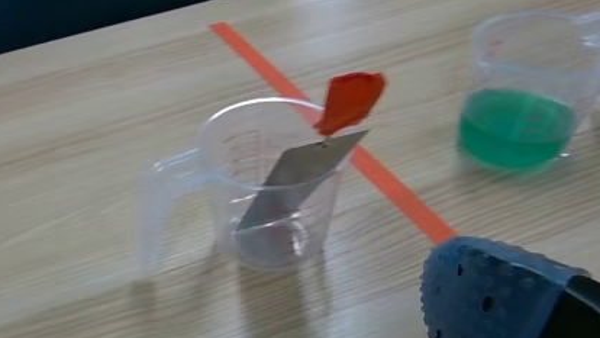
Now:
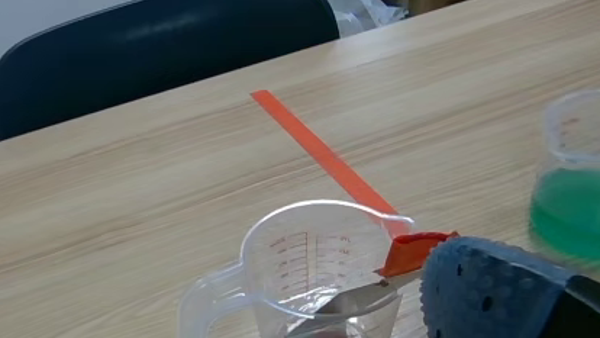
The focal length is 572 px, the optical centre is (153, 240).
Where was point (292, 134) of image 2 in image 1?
[248, 61]
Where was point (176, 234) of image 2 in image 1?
[136, 146]
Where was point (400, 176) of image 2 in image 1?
hidden
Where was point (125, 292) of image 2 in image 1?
[87, 195]
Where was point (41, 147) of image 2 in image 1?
[4, 69]
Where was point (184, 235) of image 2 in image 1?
[144, 147]
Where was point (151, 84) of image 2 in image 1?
[113, 15]
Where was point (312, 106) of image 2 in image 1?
[268, 37]
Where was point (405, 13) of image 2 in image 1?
out of view
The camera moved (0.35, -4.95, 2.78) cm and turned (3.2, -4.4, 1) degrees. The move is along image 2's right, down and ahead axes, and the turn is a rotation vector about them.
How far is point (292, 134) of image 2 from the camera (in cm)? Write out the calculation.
Same point in image 1: (248, 61)
Lens distortion: small
Corrected for the turn = (248, 61) rotated by (-3.2, 4.4, -1) degrees = (289, 91)
Shift in y = 91 - 134 = -43 px
Pixels from centre = 91 - 240 = -149 px
Depth = (focal length * move down - pixels from centre * move ahead) / shift = (572 * (-4.95) - (-149) * 2.78) / (-43) = (-2831.4 - (-414.22)) / (-43) = -2417.18 / (-43) = 56.2 cm
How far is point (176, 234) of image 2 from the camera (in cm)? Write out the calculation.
Same point in image 1: (136, 146)
Lens distortion: small
Corrected for the turn = (136, 146) rotated by (-3.2, 4.4, -1) degrees = (179, 178)
Shift in y = 178 - 234 = -56 px
Pixels from centre = 178 - 240 = -62 px
Depth = (focal length * move down - pixels from centre * move ahead) / shift = (572 * (-4.95) - (-62) * 2.78) / (-56) = (-2831.4 - (-172.36)) / (-56) = -2659.04 / (-56) = 47.5 cm
